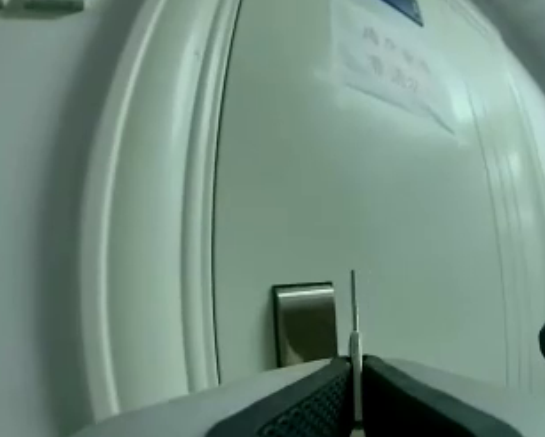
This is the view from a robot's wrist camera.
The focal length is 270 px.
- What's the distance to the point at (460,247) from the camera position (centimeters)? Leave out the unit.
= 39
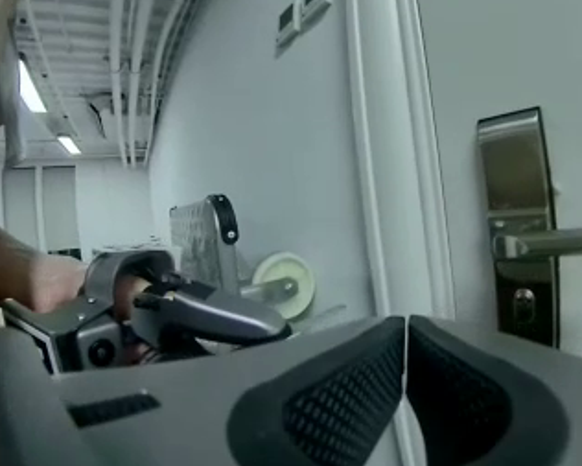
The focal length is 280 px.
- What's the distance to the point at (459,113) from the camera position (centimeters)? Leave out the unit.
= 25
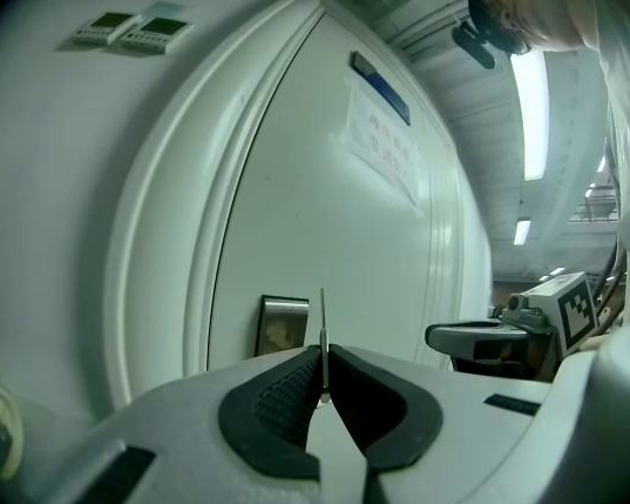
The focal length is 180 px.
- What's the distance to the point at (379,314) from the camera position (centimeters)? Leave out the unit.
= 35
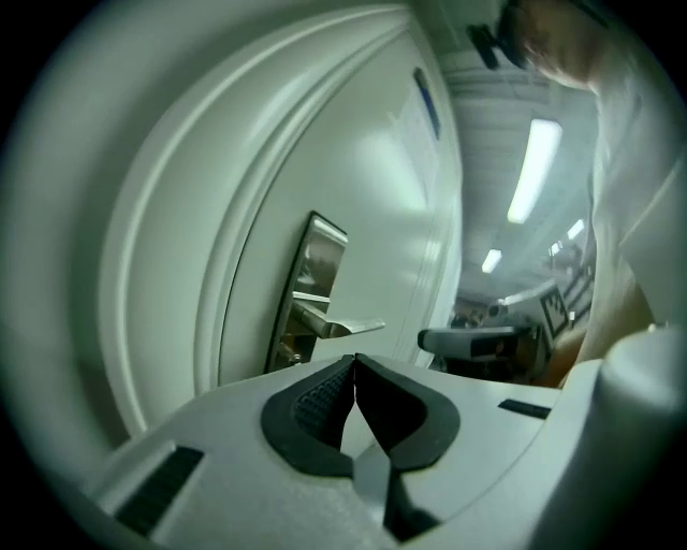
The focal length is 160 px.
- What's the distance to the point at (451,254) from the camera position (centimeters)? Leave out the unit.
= 108
